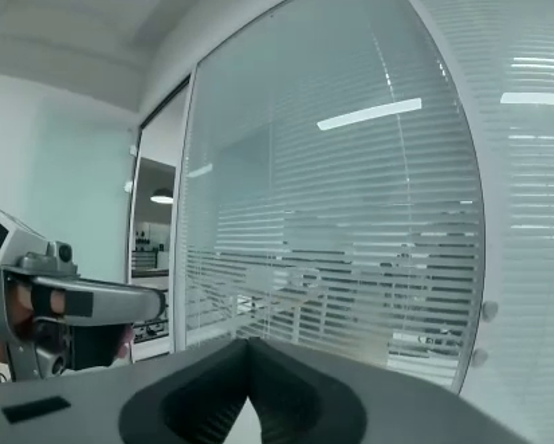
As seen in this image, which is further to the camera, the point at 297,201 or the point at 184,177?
the point at 184,177

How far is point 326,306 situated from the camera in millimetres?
477

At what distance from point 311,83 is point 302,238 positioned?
0.467 m

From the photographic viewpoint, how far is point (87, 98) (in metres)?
1.097

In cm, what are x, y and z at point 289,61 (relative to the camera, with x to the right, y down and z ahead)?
(5.9, -56.5, 63.1)

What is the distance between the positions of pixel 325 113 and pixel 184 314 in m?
0.946

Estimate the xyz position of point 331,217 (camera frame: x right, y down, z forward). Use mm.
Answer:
(135, -11, 502)

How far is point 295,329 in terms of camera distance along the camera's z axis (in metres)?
0.511

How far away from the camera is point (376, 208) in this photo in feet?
1.460

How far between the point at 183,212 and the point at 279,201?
1.709ft

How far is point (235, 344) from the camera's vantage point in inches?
3.73

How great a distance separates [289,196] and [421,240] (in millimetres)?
345

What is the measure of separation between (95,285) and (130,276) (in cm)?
170.8

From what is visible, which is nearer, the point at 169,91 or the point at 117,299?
the point at 117,299

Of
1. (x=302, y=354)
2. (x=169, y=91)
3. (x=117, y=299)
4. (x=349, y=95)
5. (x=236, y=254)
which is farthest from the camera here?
(x=169, y=91)

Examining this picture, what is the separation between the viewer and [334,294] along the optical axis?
1.544 feet

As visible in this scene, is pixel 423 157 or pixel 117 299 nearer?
pixel 117 299

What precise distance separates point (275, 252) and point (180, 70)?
1345 mm

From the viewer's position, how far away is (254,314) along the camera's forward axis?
0.595 metres

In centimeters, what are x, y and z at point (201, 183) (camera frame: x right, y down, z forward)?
(-31.3, -16.9, 81.6)

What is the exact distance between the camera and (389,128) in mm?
441

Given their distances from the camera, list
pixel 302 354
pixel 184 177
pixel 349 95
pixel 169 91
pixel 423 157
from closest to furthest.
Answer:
pixel 302 354 → pixel 423 157 → pixel 349 95 → pixel 184 177 → pixel 169 91

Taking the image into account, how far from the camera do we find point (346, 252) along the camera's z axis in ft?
1.541
